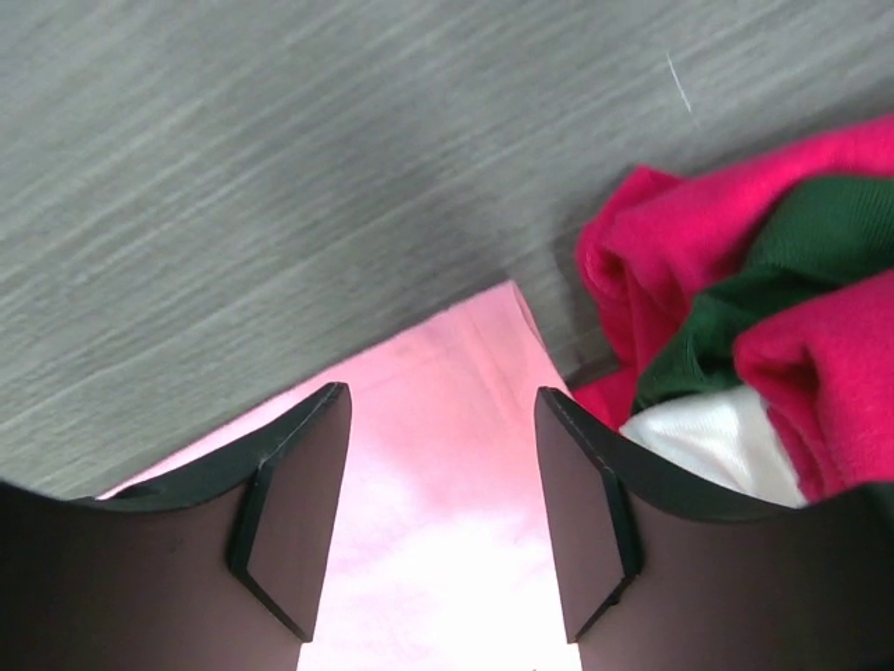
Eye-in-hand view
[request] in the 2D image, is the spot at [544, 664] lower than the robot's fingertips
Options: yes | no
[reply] yes
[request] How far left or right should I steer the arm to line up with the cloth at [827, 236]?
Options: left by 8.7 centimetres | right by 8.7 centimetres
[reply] right by 8.7 centimetres
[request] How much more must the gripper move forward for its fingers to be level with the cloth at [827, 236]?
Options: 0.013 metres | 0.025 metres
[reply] 0.013 metres
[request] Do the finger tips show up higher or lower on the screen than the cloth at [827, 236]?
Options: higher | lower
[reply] lower
